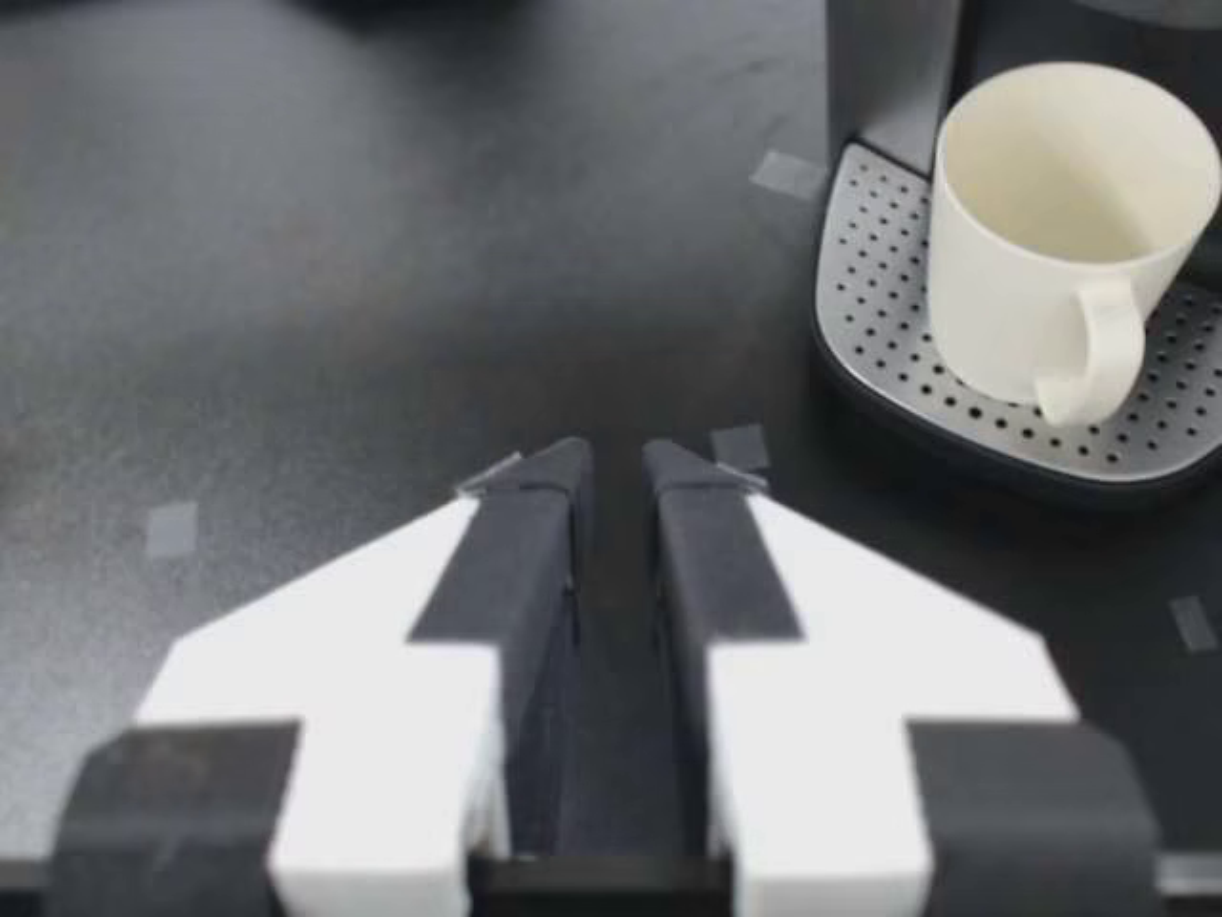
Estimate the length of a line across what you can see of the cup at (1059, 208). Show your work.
Physical size ≈ 10.9 cm
Edges: (973, 392), (1124, 72)
Size in the image = √((1124 − 973)² + (392 − 72)²) = 354 px
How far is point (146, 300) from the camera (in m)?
0.516
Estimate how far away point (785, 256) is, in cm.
49.3
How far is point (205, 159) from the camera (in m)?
0.553
